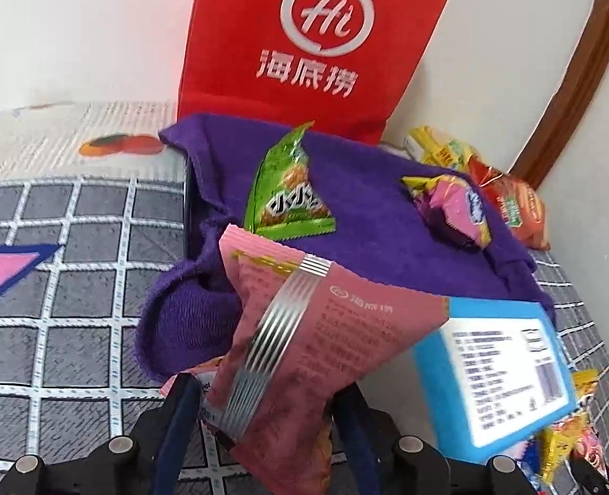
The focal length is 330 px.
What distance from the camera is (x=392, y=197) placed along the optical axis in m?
0.333

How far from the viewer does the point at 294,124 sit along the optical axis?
1.053 feet

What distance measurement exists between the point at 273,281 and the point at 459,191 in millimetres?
246

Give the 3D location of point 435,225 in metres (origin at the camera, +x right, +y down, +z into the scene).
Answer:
(0.129, -0.024, 0.309)

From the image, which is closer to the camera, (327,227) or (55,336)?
(55,336)

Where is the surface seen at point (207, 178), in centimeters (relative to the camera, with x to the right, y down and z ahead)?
(-6.5, -4.9, 21.8)

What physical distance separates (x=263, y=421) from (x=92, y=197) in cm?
19.6

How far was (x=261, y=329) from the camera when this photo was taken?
0.304 feet

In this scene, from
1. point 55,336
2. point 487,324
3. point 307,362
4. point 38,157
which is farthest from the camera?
point 38,157

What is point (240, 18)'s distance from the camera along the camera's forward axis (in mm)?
230

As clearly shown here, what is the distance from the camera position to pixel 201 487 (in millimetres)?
107

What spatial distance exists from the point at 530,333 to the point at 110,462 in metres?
0.224

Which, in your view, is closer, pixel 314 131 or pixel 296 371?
pixel 296 371

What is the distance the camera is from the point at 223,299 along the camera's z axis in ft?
0.451

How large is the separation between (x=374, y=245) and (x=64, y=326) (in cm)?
22.5

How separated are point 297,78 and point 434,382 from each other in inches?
10.93

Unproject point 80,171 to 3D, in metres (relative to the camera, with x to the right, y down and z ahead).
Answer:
(-0.178, -0.069, 0.219)

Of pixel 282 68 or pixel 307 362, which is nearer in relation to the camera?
pixel 307 362

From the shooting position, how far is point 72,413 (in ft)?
0.348

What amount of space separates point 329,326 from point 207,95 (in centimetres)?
26.9

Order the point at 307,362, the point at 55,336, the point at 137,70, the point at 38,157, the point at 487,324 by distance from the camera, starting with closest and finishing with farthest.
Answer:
1. the point at 307,362
2. the point at 55,336
3. the point at 487,324
4. the point at 38,157
5. the point at 137,70

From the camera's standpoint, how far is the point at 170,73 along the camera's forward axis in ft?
1.109

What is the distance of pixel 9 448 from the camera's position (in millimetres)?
79
